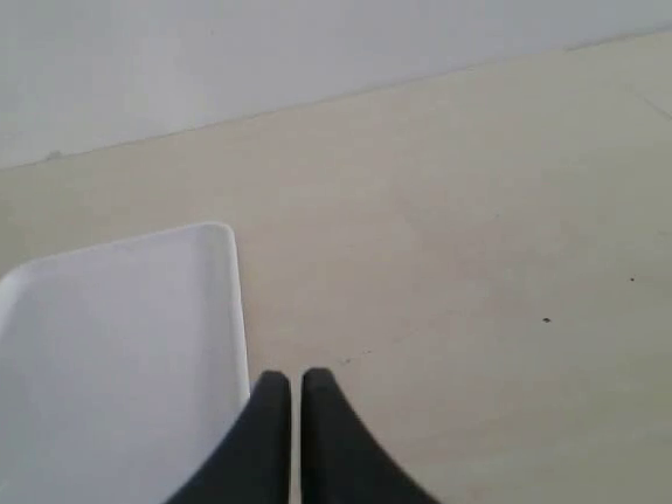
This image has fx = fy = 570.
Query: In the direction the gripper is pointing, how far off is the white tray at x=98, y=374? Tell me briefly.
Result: 23.0 cm or so.
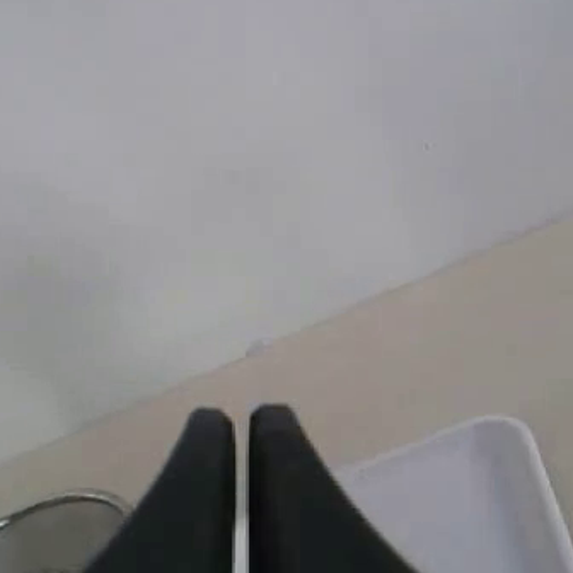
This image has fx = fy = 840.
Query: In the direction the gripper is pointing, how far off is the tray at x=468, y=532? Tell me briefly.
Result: 25.6 cm or so.
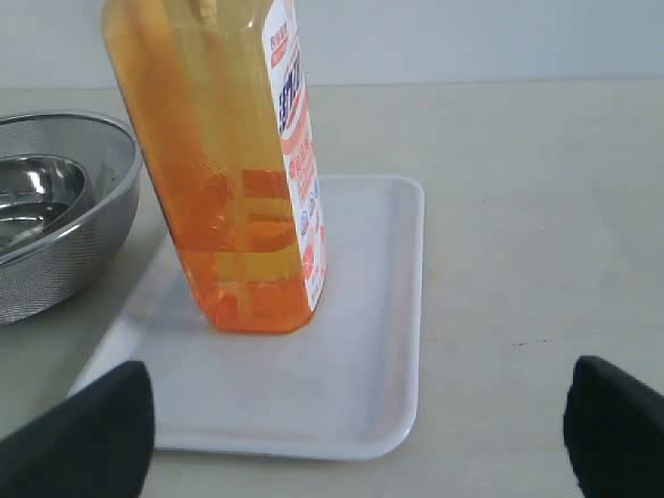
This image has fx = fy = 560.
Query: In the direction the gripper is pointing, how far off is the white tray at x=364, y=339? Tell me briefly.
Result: 20.9 cm or so.
